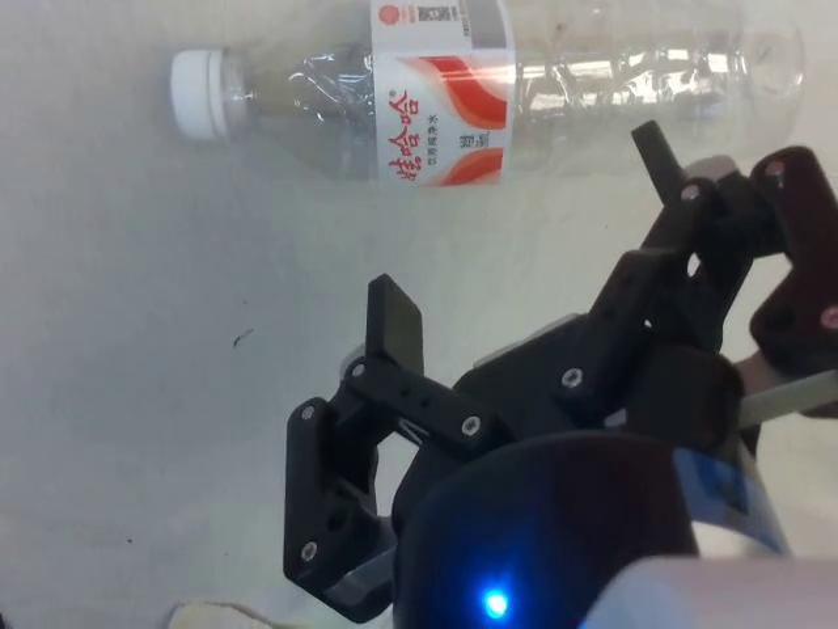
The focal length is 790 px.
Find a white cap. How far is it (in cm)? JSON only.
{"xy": [197, 68], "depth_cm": 28.5}
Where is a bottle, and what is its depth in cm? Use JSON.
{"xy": [423, 92], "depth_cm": 27.2}
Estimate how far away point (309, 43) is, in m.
0.319
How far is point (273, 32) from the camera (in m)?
0.316
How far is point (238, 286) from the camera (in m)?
0.403
